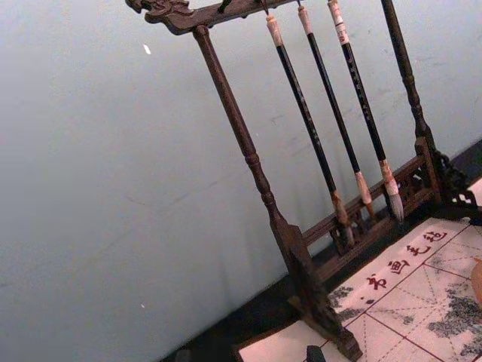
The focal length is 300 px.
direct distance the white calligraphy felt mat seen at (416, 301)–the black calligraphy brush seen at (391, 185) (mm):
113
